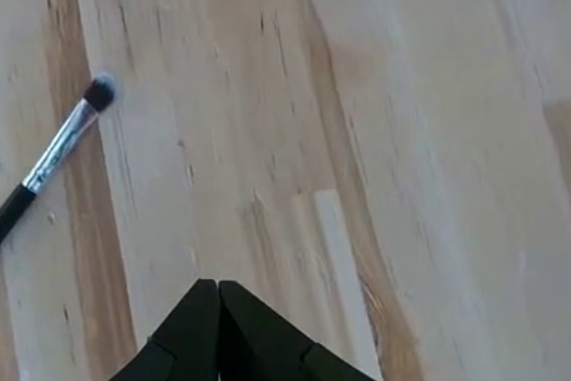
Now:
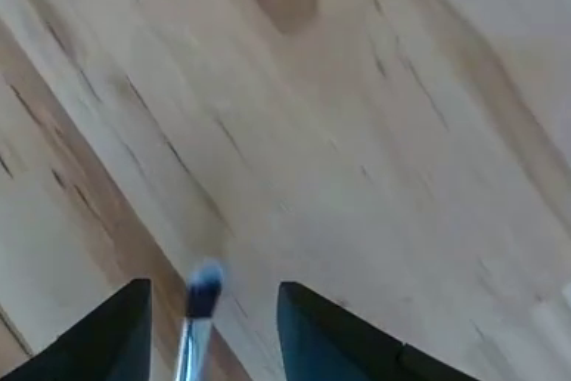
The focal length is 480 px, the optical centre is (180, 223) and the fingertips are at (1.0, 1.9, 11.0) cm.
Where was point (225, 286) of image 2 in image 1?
[116, 102]
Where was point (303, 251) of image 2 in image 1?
[171, 101]
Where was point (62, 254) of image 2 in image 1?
[29, 45]
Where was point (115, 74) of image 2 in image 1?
out of view
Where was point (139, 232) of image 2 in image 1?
[81, 52]
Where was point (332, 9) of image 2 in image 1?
out of view
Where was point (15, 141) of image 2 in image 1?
out of view
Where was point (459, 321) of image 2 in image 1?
[245, 183]
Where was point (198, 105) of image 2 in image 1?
[150, 0]
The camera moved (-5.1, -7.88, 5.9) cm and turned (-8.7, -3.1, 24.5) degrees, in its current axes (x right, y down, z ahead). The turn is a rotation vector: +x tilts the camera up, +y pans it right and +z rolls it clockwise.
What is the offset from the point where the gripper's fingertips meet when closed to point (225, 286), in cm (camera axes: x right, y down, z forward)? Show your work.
In image 1: (116, 102)
Lens distortion: small
Corrected for the turn = (116, 102) rotated by (8.7, 3.1, -24.5) degrees = (78, 59)
Disparity in y = 59 − 286 = -227 px
Pixels from centre = 59 − 223 = -164 px
Depth = (focal length × move down − pixels from centre × move ahead) ÷ disparity = (480 × (-7.88) − (-164) × 5.9) ÷ (-227) = (-3782.4 − (-967.6)) ÷ (-227) = -2814.8 ÷ (-227) = 12.4 cm
Right of the camera = (x − centre x) × depth ÷ focal length = (225 − 180) × 12.4 ÷ 480 = 1.2 cm
Down from the camera = (y − centre y) × depth ÷ focal length = (286 − 223) × 12.4 ÷ 480 = 1.6 cm
From the fingertips = (right, down, depth) − fingertips = (1.2, 1.6, 12.4) − (1.0, 1.9, 11.0) = (0.2, -0.3, 1.4) cm
Between the fingers? maybe
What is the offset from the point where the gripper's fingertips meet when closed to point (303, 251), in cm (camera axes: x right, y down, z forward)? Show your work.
In image 1: (171, 101)
Lens distortion: small
Corrected for the turn = (171, 101) rotated by (8.7, 3.1, -24.5) degrees = (128, 33)
Disparity in y = 33 − 251 = -218 px
Pixels from centre = 33 − 223 = -190 px
Depth = (focal length × move down − pixels from centre × move ahead) ÷ disparity = (480 × (-7.88) − (-190) × 5.9) ÷ (-218) = (-3782.4 − (-1121)) ÷ (-218) = -2661.4 ÷ (-218) = 12.2 cm
Right of the camera = (x − centre x) × depth ÷ focal length = (303 − 180) × 12.2 ÷ 480 = 3.1 cm
Down from the camera = (y − centre y) × depth ÷ focal length = (251 − 223) × 12.2 ÷ 480 = 0.7 cm
From the fingertips = (right, down, depth) − fingertips = (3.1, 0.7, 12.2) − (1.0, 1.9, 11.0) = (2.1, -1.2, 1.2) cm
Between the fingers? no
